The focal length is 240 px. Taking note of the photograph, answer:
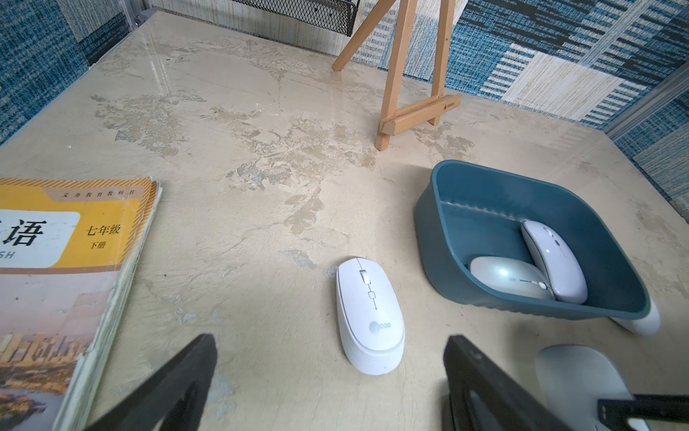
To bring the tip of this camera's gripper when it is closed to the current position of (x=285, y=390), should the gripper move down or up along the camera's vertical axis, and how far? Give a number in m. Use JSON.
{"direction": "down", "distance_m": 0.085}

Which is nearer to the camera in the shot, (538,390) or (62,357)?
(62,357)

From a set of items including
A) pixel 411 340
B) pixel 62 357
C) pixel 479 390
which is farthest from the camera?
pixel 411 340

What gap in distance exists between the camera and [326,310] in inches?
9.14

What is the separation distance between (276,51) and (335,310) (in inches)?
18.13

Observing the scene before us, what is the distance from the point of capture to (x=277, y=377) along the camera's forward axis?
0.196m

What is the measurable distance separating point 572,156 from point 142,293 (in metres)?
0.765

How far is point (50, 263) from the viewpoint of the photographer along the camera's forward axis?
189 millimetres

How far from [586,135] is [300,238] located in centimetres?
76.3

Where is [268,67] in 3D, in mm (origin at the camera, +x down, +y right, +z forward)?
(-239, -115, 434)

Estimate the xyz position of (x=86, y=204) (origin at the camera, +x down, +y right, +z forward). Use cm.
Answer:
(-0.4, -22.3, 21.8)

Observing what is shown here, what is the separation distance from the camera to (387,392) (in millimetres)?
207

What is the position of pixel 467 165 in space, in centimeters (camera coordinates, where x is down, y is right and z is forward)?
(-5.1, 16.8, 30.2)

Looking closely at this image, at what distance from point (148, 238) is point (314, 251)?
0.160 metres

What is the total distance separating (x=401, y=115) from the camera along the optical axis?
361 mm

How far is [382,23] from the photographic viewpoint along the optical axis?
498 millimetres

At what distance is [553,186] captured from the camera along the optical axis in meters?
0.312

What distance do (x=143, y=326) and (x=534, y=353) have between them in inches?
14.90

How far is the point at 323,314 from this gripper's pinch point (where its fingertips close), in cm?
14.1

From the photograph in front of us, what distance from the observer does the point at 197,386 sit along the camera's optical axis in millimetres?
82

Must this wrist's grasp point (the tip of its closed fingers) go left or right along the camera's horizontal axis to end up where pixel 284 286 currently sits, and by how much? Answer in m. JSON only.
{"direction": "left", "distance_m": 0.048}

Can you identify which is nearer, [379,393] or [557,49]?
[379,393]

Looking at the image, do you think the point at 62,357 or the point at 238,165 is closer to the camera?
the point at 62,357

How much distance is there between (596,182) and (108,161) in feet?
2.634

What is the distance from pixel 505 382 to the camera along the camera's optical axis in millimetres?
68

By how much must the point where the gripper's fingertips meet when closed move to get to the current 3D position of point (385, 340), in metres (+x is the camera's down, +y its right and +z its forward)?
(0.052, 0.043, 0.105)

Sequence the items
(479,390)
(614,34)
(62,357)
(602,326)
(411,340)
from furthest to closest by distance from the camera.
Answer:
(614,34) > (602,326) > (411,340) > (62,357) > (479,390)
